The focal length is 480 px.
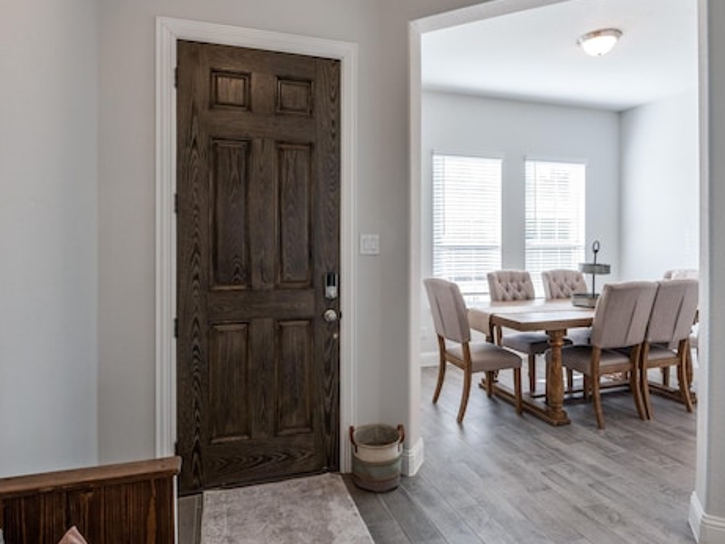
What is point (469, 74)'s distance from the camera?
184 inches

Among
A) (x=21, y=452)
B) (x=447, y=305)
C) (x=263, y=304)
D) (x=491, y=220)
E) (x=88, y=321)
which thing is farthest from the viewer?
(x=491, y=220)

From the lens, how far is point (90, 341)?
221 cm

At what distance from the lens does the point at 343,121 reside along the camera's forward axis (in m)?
2.63

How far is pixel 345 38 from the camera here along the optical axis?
2.64 meters

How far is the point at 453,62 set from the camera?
434 cm

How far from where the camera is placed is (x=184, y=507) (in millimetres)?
2375

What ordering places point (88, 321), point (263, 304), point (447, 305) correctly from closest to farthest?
point (88, 321) → point (263, 304) → point (447, 305)

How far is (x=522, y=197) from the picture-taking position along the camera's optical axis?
222 inches

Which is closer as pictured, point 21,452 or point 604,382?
point 21,452

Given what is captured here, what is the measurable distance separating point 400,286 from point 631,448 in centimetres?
185

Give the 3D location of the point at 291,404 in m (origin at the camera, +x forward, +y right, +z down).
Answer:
(2.65, -0.39, 0.72)

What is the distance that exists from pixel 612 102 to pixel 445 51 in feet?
9.09

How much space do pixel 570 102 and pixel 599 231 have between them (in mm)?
1657

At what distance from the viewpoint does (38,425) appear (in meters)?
1.59

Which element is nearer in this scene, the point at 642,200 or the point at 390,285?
the point at 390,285

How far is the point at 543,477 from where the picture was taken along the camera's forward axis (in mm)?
2721

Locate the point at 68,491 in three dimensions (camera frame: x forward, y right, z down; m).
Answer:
(1.15, -0.70, 0.52)

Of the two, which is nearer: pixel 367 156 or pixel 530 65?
pixel 367 156

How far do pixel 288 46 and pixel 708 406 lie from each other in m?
2.61

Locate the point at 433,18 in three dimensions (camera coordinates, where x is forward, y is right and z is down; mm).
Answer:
(2559, 385, -1385)

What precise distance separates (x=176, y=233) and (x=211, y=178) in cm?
33

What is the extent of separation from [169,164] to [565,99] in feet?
15.8
